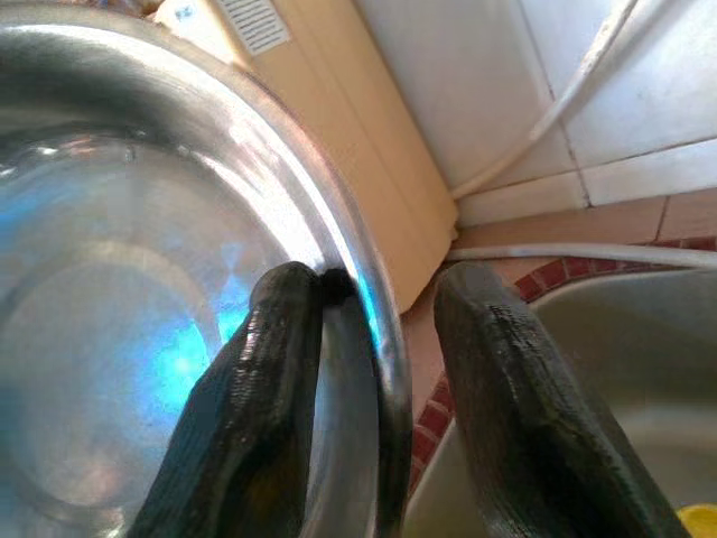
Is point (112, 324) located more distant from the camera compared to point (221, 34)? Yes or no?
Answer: No
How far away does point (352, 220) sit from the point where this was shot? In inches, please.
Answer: 3.4
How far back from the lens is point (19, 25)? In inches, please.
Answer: 4.1
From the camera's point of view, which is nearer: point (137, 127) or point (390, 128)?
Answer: point (137, 127)
